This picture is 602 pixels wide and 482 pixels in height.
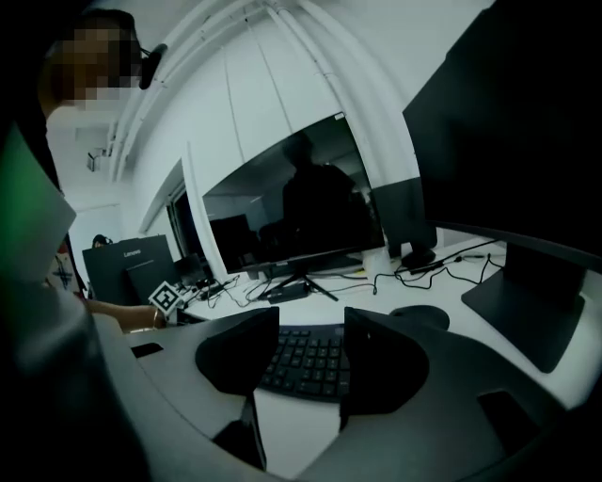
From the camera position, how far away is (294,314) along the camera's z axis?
34.7 cm

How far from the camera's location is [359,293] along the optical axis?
34.5cm

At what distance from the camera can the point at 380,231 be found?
0.326 metres

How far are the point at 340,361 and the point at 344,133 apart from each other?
463mm

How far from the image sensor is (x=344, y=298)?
0.346 metres

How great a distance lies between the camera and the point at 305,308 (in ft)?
1.186

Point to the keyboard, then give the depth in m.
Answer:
[309,362], 0.179 m

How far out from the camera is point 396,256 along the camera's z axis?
429 millimetres

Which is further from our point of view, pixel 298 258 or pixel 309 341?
pixel 298 258

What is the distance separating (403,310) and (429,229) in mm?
308

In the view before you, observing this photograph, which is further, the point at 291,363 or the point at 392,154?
the point at 392,154

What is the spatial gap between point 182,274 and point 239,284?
27.15 inches

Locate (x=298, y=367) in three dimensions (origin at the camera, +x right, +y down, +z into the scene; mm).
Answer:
(-12, 199, 176)

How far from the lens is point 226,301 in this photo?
0.536 metres

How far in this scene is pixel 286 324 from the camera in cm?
31.7

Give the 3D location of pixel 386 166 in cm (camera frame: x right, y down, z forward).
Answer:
(30.1, -27.6, 46.4)

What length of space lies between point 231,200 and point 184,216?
1.397 metres

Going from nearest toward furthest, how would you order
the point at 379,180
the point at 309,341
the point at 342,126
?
the point at 309,341 → the point at 342,126 → the point at 379,180
